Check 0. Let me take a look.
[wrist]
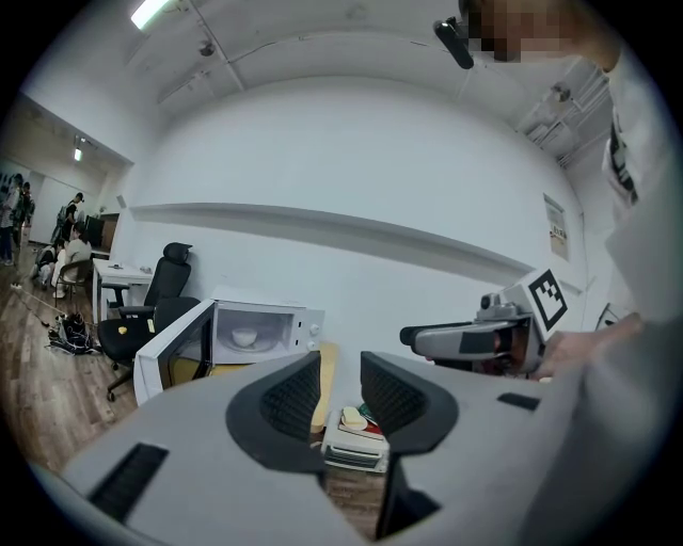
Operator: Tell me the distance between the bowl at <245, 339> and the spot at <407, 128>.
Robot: 154.2 cm
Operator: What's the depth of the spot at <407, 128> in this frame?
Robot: 83.9 cm
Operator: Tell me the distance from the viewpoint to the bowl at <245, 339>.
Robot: 56.9 cm
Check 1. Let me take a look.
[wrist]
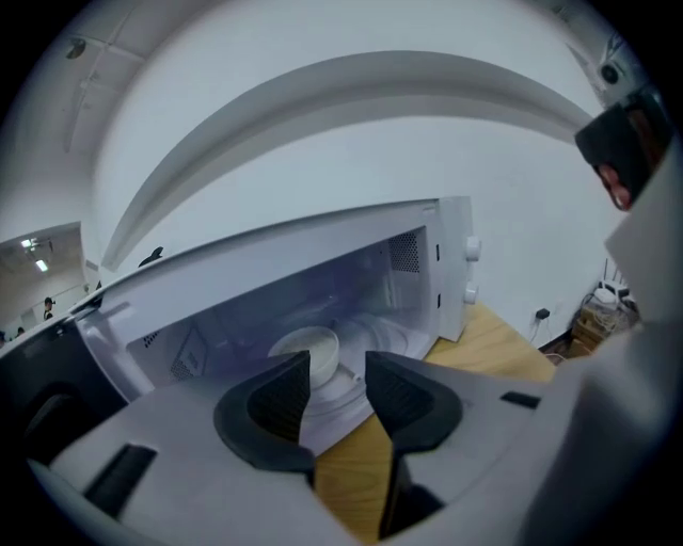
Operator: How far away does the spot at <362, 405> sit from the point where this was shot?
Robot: 16.5 cm
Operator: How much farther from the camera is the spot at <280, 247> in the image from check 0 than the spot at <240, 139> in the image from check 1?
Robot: 56.2 cm
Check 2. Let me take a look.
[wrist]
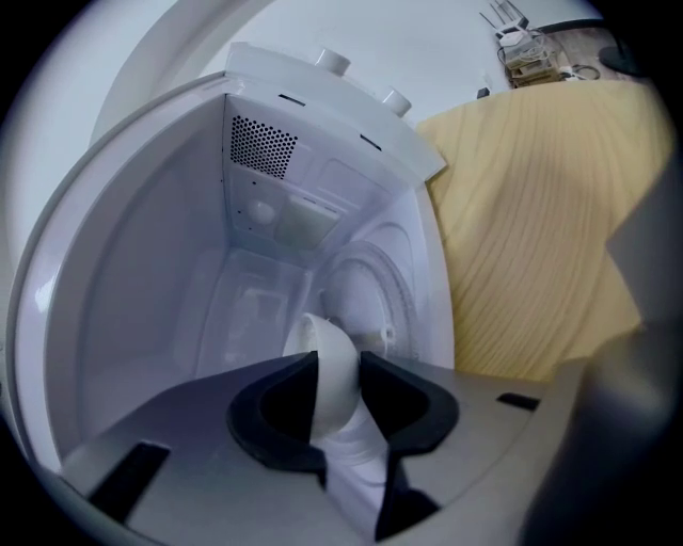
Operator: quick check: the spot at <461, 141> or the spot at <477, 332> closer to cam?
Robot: the spot at <477, 332>
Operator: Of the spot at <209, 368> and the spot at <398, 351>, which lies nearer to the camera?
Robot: the spot at <398, 351>
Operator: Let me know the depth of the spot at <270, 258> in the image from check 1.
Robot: 8.7 cm
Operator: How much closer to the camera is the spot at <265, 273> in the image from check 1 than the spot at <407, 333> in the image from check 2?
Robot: 2.6 cm
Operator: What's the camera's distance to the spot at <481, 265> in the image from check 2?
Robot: 11.0 cm
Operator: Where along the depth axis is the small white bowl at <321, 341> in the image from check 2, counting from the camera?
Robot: 10.1 cm
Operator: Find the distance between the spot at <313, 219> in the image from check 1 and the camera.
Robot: 9.7 cm
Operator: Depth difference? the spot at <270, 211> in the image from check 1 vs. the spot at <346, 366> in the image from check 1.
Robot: 34.0 cm
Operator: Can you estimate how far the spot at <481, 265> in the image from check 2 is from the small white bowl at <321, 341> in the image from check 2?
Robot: 14.1 cm
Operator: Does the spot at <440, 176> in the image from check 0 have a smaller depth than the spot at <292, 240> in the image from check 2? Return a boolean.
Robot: false
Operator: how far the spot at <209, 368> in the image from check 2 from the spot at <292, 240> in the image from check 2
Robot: 26.6 cm
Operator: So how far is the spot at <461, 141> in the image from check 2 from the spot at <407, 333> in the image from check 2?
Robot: 24.0 cm
